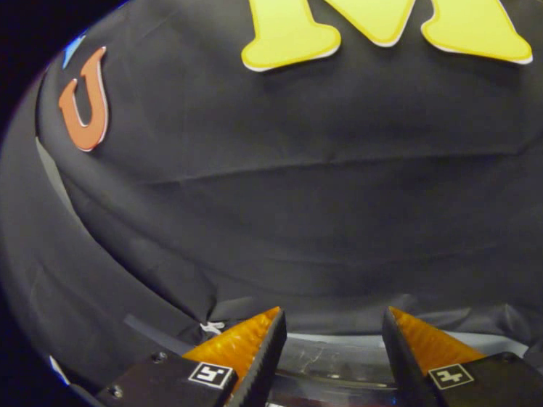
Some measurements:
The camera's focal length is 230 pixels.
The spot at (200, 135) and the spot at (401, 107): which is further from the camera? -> The spot at (200, 135)
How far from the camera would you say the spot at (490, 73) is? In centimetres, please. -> 14.4cm
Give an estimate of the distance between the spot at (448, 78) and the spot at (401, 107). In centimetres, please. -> 8.1cm
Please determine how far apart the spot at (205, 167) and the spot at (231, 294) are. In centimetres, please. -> 76.2cm
